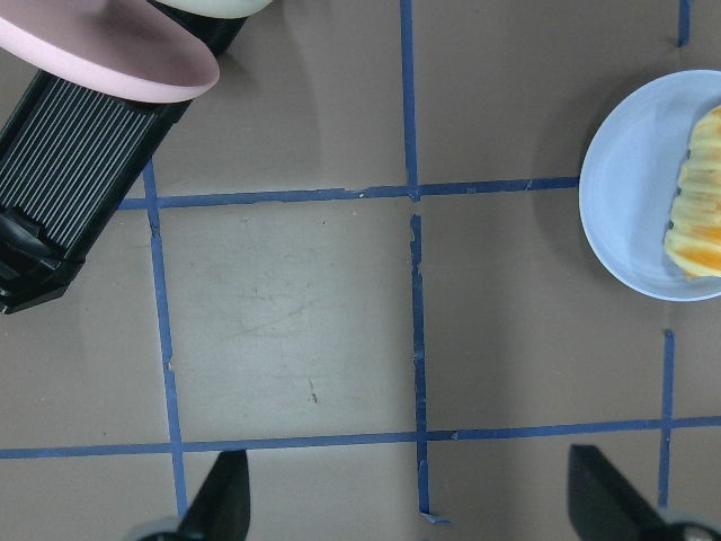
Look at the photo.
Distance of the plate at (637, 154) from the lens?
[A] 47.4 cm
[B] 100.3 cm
A
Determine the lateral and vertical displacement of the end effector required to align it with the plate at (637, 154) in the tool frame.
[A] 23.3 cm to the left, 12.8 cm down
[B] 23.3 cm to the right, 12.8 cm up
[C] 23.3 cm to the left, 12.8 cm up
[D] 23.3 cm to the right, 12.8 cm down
B
